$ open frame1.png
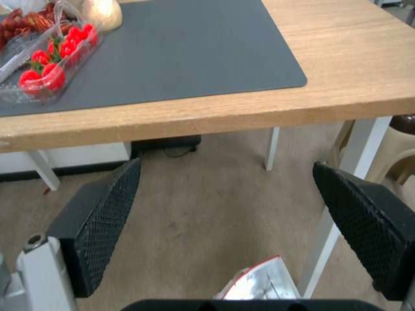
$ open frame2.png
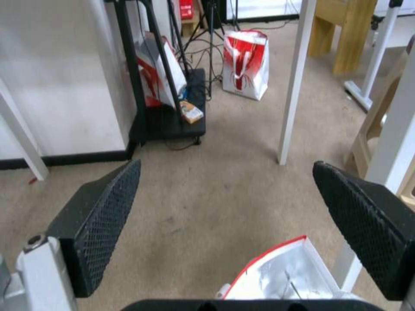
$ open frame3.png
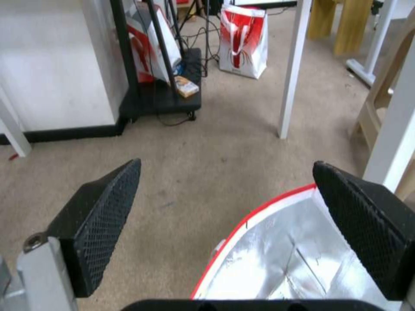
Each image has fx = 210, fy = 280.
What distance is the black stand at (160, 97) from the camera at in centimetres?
111.8
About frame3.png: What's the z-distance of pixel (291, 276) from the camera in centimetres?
52.9
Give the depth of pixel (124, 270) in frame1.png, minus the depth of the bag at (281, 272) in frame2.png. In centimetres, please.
42.5
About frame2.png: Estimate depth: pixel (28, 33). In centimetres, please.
80.5
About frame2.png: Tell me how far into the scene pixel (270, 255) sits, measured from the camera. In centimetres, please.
42.9
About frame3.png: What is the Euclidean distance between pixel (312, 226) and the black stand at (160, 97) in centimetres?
91.3
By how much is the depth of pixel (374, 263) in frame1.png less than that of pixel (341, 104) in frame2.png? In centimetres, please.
131.1
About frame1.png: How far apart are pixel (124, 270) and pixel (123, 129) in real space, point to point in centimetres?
78.9
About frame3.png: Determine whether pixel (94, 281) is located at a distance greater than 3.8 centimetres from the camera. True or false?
true
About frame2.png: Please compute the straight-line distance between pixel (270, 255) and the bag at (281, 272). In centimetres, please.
7.3
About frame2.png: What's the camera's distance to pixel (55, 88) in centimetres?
91.6
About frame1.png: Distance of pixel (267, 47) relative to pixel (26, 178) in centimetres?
147.3
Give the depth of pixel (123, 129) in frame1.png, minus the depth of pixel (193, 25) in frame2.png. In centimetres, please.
-217.1
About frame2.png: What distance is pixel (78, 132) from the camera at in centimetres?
103.3
